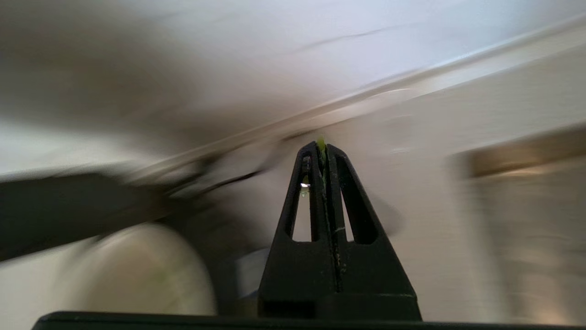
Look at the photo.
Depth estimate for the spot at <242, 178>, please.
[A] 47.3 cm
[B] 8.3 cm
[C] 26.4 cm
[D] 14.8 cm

[A] 47.3 cm

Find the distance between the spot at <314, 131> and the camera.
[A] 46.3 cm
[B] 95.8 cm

[A] 46.3 cm

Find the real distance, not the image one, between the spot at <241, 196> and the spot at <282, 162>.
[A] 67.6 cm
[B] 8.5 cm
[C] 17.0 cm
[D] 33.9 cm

[B] 8.5 cm

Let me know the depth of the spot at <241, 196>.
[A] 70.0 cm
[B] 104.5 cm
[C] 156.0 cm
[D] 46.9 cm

[D] 46.9 cm

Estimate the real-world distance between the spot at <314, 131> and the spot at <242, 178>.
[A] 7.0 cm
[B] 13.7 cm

[B] 13.7 cm

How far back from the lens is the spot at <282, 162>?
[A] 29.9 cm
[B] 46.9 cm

[B] 46.9 cm

